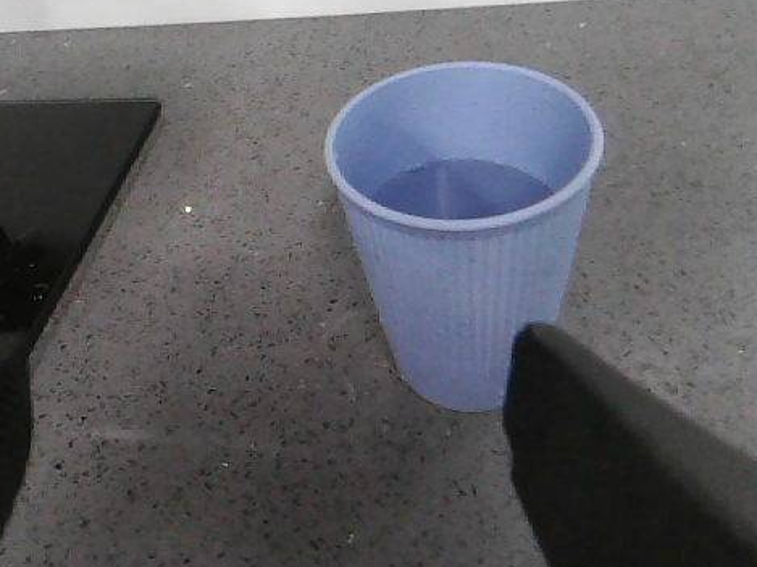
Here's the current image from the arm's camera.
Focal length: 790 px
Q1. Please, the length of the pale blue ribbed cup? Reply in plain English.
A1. The object referred to as the pale blue ribbed cup is roughly 0.118 m long.

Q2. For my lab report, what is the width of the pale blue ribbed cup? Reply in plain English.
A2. A gripper closing on the pale blue ribbed cup needs an opening of about 0.077 m.

